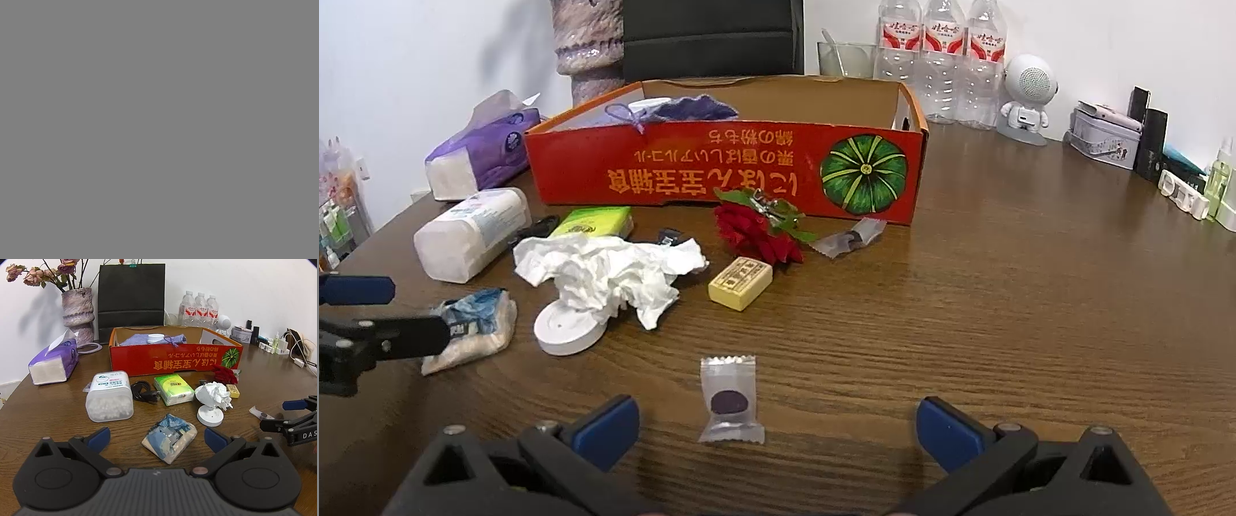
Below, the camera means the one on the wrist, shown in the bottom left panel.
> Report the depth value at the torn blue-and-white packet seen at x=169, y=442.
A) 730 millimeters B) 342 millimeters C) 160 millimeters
C) 160 millimeters
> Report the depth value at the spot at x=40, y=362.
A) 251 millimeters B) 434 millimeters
A) 251 millimeters
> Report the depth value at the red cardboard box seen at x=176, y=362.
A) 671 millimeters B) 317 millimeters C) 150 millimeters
B) 317 millimeters
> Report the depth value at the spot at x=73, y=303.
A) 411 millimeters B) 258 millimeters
A) 411 millimeters
